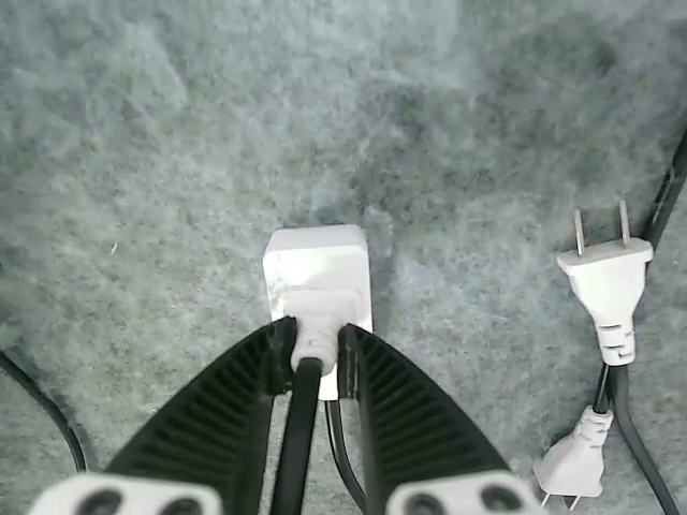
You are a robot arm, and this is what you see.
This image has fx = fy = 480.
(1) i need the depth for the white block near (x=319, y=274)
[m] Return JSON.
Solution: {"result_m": 0.137}
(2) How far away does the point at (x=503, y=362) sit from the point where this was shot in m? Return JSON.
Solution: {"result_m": 0.166}
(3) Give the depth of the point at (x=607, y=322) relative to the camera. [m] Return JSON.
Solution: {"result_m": 0.145}
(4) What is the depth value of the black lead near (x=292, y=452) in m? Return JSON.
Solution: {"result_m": 0.096}
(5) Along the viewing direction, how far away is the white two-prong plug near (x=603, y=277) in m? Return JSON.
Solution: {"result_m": 0.136}
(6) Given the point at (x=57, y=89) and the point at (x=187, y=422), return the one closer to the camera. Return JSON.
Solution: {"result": "point at (x=187, y=422)"}
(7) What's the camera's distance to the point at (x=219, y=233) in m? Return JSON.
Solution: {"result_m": 0.142}
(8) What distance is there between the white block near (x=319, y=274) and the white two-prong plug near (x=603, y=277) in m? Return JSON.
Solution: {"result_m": 0.080}
